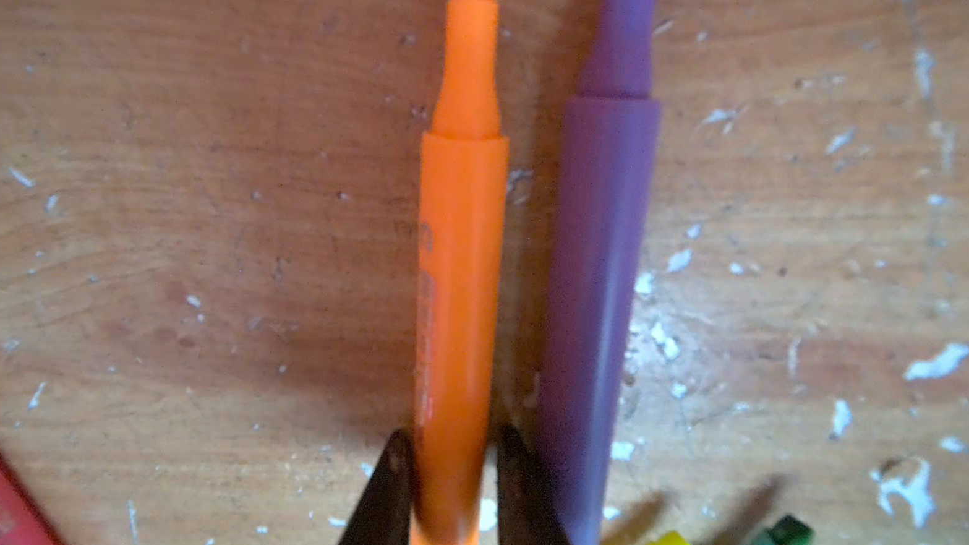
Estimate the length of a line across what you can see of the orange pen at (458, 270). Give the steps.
Physical span ≈ 1.4 cm
Endpoints: (419, 269), (498, 272)
Apparent span = √((498 − 419)² + (272 − 269)²) = 79 px
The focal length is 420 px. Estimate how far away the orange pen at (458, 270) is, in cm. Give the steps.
Depth = focal length × physical span / apparent span = 420 × 1.4 / 79 = 7.4 cm
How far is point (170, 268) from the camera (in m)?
0.088
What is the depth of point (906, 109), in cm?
7.1
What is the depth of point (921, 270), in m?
0.078
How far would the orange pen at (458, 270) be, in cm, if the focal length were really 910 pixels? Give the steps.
Depth = focal length × physical span / apparent span = 910 × 1.4 / 79 = 16.1 cm
